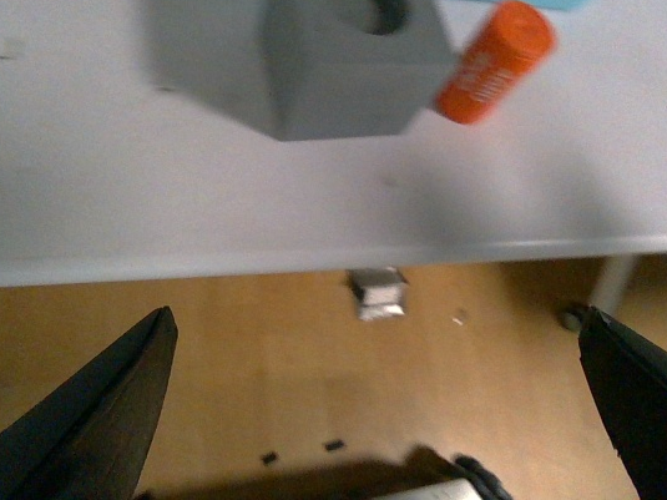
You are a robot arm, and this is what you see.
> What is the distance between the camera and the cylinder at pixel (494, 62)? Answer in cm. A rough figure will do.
Roughly 31 centimeters
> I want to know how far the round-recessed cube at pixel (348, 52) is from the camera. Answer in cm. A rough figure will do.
Roughly 26 centimeters
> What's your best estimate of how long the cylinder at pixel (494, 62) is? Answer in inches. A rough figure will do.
Roughly 3 inches
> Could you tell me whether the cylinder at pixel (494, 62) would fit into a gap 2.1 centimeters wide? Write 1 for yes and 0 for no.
0
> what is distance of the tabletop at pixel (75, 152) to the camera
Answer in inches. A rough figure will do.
Roughly 11 inches
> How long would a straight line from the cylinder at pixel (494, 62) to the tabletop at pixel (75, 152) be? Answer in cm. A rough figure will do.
Roughly 26 centimeters
